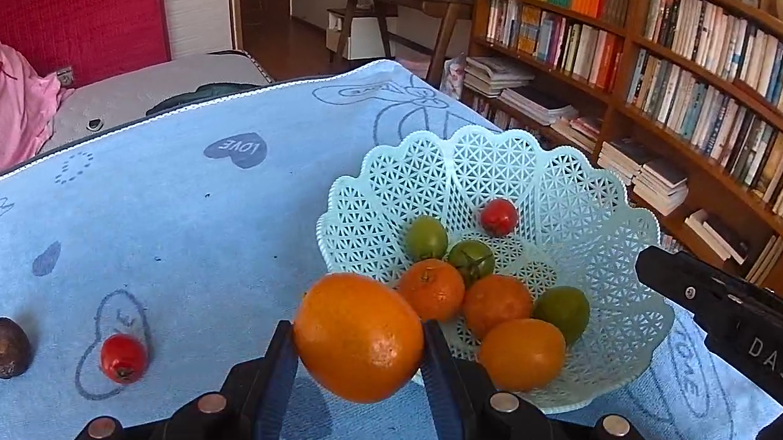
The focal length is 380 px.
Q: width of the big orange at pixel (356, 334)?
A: 3.9 centimetres
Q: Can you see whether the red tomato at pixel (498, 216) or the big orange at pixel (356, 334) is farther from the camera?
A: the red tomato
